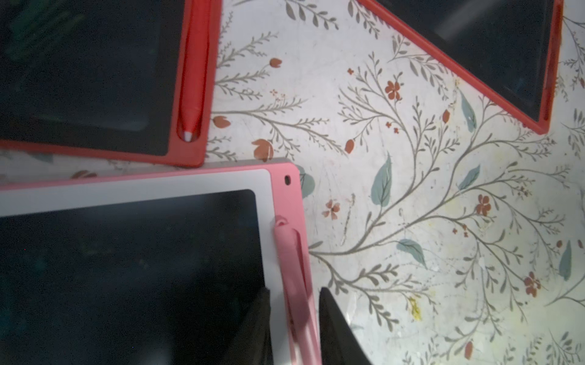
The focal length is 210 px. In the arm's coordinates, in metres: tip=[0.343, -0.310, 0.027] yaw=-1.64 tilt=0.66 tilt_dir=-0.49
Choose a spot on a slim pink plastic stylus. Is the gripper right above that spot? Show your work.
Slim pink plastic stylus: pixel (291, 253)
Where the gripper would land: (289, 293)
Error right in the picture ~ 0.001 m
Error up in the picture ~ 0.018 m
Picture right, in the arm's axes = (cos(yaw), sin(yaw)) = (cos(-1.64), sin(-1.64)) = (-0.069, -0.998)
Picture up, in the arm's axes = (-sin(yaw), cos(yaw)) = (0.998, -0.069)
Move = error right * picture right + error up * picture up = 0.001 * (-0.069, -0.998) + 0.018 * (0.998, -0.069) = (0.018, -0.002) m
New position = tip + move = (0.343, -0.310) + (0.018, -0.002) = (0.361, -0.312) m
Length of the move = sqrt(0.018**2 + (-0.002)**2) = 0.018 m
Lined up (within 0.02 m)? 0.018 < 0.02, so yes
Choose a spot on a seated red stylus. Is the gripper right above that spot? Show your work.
Seated red stylus: pixel (192, 69)
Where the gripper would land: (289, 293)
Error right in the picture ~ -0.048 m
Error up in the picture ~ 0.101 m
Picture right, in the arm's axes = (cos(yaw), sin(yaw)) = (cos(-1.64), sin(-1.64)) = (-0.069, -0.998)
Picture up, in the arm's axes = (-sin(yaw), cos(yaw)) = (0.998, -0.069)
Move = error right * picture right + error up * picture up = -0.048 * (-0.069, -0.998) + 0.101 * (0.998, -0.069) = (0.104, 0.041) m
New position = tip + move = (0.343, -0.310) + (0.104, 0.041) = (0.447, -0.269) m
Length of the move = sqrt(0.104**2 + 0.041**2) = 0.112 m
Lined up (within 0.02 m)? 0.112 >= 0.02, so no
